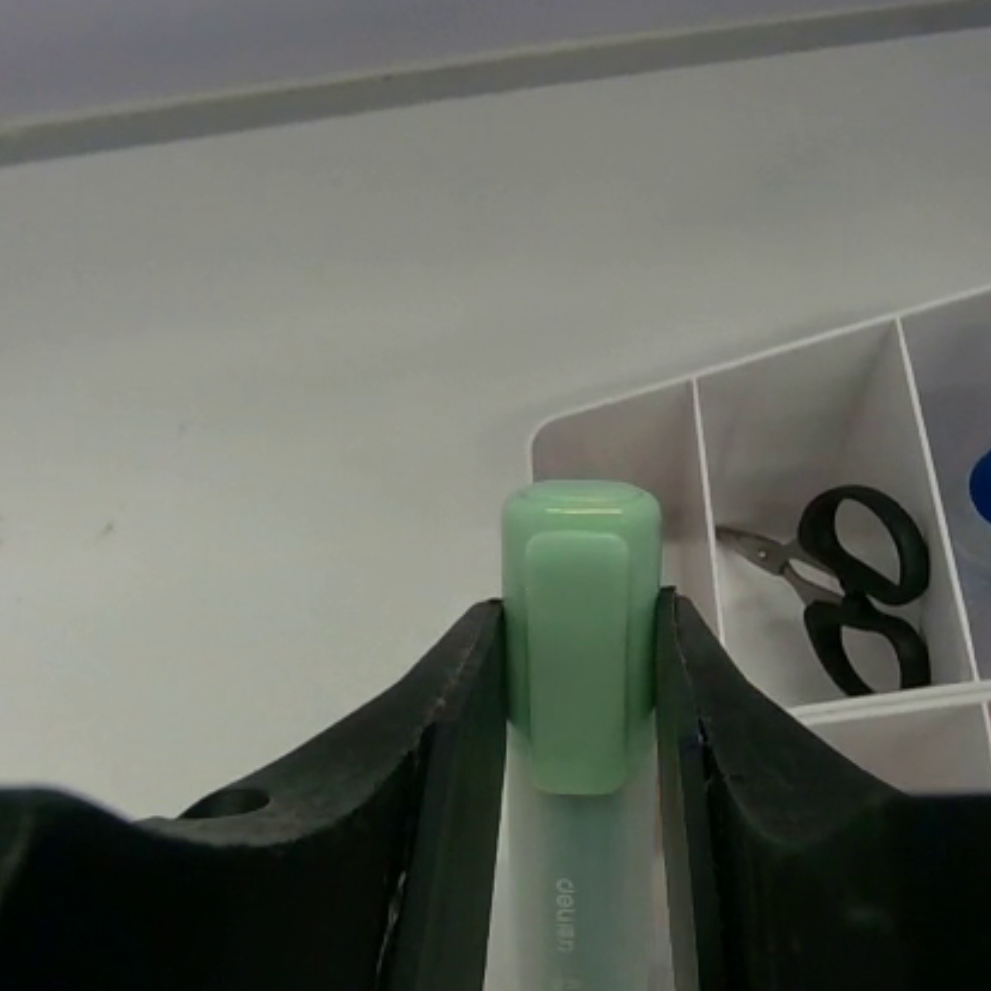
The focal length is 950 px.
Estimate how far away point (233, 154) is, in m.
0.404
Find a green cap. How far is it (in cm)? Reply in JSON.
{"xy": [581, 538], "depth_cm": 13.1}
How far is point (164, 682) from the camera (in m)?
0.313
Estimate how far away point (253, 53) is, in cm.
42.2
